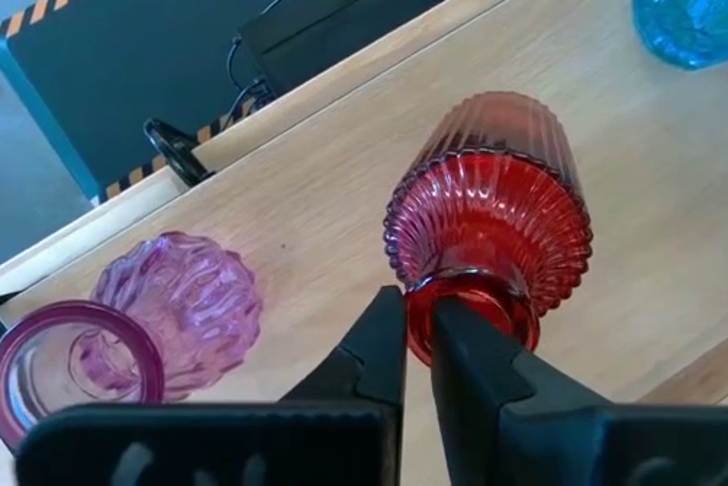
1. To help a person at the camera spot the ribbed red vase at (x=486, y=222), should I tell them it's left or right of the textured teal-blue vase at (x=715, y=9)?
left
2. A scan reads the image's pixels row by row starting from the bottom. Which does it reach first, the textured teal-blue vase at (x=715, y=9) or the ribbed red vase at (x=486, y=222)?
the ribbed red vase
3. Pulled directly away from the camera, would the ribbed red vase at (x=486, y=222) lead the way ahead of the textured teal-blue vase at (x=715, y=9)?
no
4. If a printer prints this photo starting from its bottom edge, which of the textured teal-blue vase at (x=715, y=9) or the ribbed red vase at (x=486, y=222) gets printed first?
the ribbed red vase
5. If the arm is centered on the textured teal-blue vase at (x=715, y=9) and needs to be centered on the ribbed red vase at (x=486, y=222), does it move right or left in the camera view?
left
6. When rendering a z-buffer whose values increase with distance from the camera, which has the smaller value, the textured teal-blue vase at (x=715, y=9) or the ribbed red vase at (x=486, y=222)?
the ribbed red vase
